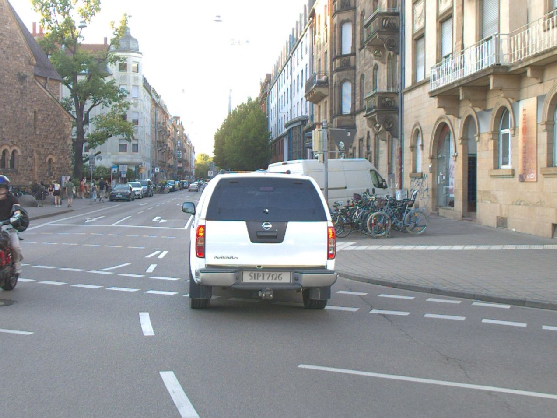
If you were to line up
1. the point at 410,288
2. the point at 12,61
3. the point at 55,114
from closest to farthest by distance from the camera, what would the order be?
the point at 410,288, the point at 12,61, the point at 55,114

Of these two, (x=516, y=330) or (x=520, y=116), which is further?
(x=520, y=116)

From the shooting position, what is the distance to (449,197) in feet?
96.3

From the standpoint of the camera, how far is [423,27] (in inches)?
1192

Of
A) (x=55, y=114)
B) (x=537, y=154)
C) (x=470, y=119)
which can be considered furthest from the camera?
(x=55, y=114)

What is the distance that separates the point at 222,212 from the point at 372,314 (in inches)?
93.0

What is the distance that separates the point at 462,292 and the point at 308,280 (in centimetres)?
395

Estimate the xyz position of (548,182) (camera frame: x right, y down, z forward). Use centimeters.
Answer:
(714, -68, 1914)

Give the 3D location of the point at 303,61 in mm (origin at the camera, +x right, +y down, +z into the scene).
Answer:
(2479, -13929, 69893)

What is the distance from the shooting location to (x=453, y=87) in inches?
960

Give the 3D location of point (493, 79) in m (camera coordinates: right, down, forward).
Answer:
(6.19, -3.57, 20.71)

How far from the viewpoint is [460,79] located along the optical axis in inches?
906

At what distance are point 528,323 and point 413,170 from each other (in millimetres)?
23092

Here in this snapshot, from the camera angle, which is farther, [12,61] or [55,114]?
[55,114]

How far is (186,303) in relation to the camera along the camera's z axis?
9.70 m

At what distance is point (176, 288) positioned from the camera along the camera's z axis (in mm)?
11137

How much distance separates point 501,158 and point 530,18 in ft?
14.3

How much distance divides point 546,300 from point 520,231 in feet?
33.4

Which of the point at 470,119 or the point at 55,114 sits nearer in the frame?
the point at 470,119

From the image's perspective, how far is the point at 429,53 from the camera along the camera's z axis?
29377 mm

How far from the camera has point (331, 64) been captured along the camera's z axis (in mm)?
51933

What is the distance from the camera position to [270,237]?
833 centimetres

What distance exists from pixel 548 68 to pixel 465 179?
23.2 feet
